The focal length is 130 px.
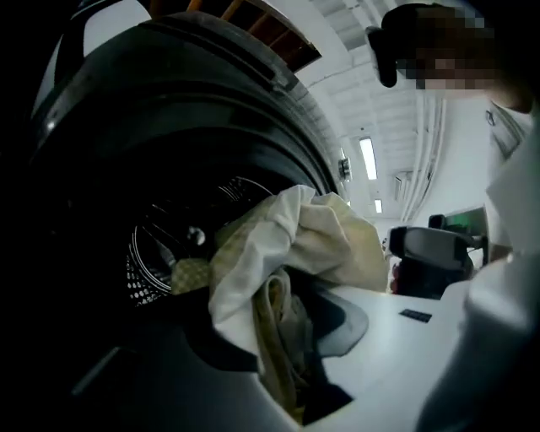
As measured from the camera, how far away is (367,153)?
5.844ft

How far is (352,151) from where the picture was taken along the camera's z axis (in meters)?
2.029

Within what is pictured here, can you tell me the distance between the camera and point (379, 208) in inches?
138.22
